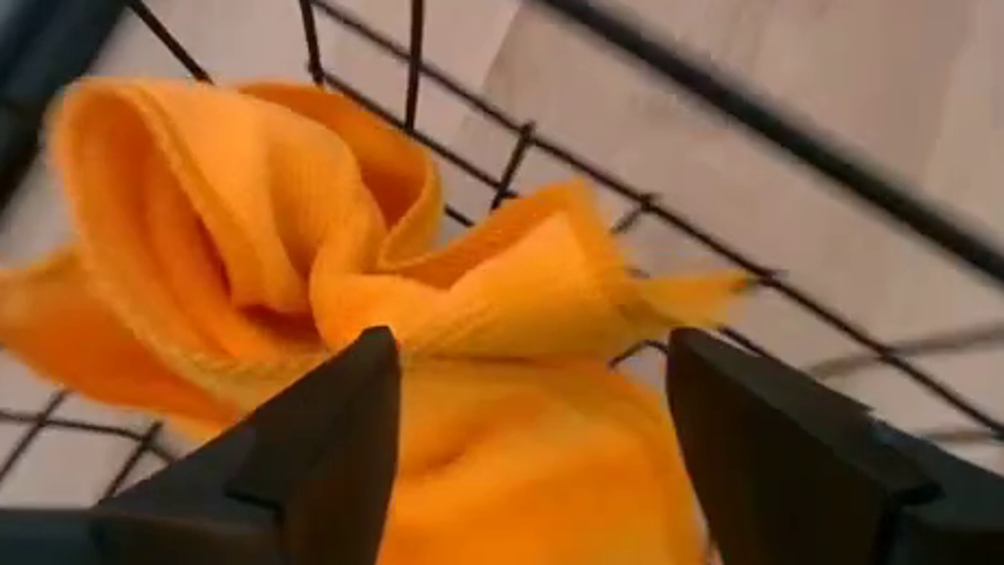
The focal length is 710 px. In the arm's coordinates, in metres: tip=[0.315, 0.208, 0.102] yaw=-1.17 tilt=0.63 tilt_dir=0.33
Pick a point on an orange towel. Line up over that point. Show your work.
Orange towel: pixel (254, 198)
Where the gripper would land: (489, 411)
Error right in the image ~ -0.047 m
Error up in the image ~ 0.030 m
Image right, in the arm's axes = (cos(yaw), sin(yaw)) = (cos(-1.17), sin(-1.17)) = (0.390, -0.921)
Image up, in the arm's axes = (-sin(yaw), cos(yaw)) = (0.921, 0.390)
Move = error right * image right + error up * image up = -0.047 * (0.390, -0.921) + 0.030 * (0.921, 0.390) = (0.009, 0.055) m
New position = tip + move = (0.315, 0.208) + (0.009, 0.055) = (0.324, 0.263) m
Length of the move = sqrt(0.009**2 + 0.055**2) = 0.056 m
Lined up before the move (within 0.02 m)? 0.056 >= 0.02, so no
